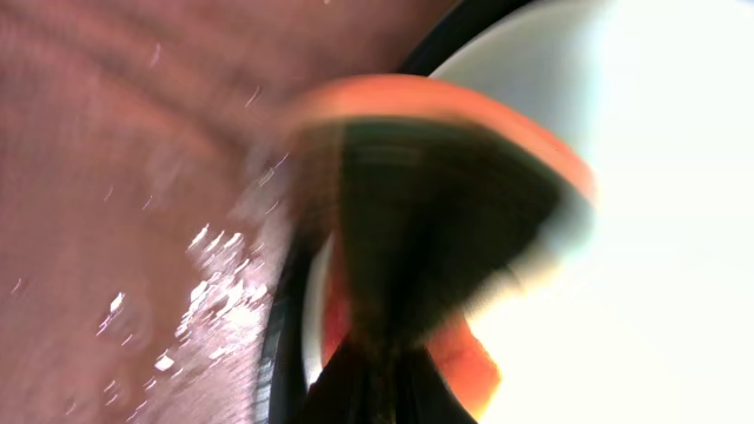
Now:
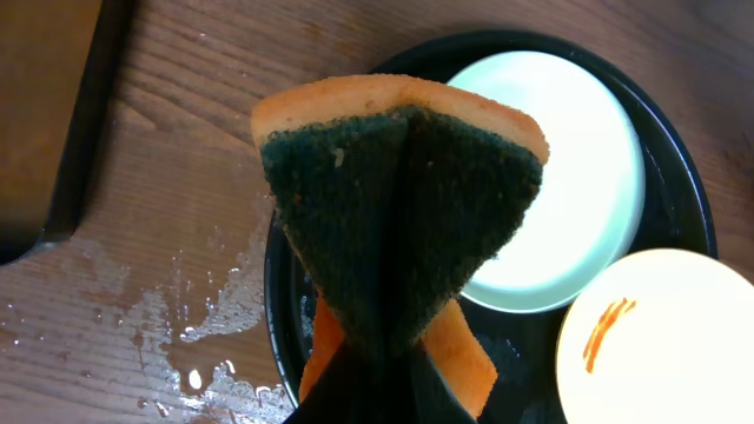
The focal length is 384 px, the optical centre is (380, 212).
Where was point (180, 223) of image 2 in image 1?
[51, 282]
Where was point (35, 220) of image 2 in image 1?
out of view
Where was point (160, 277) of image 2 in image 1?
[19, 383]
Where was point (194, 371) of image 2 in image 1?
out of view
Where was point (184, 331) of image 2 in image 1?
out of view
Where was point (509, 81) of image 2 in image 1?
out of view
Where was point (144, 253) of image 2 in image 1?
out of view
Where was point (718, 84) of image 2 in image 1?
out of view
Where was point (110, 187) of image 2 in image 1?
out of view
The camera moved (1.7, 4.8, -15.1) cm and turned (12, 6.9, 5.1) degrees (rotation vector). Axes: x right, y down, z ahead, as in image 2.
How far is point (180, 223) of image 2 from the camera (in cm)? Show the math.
Match in image 1: (51, 282)
Lens distortion: small
Without the rotation = (51, 282) rotated by (-12, -6.9, -5.1) degrees = (-57, 424)
Parallax in x = -57 - 180 = -237 px
Pixels from centre = -57 - 380 = -437 px
Depth = (focal length * move right - pixels from centre * move ahead) / parallax = (384 * 1.7 - (-437) * (-15.1)) / (-237) = (652.8 - 6598.7) / (-237) = -5945.9 / (-237) = 25.1 cm
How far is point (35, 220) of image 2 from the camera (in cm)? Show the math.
Match in image 1: out of view, so can't triangulate
Depth by eye ≈ 22.8 cm
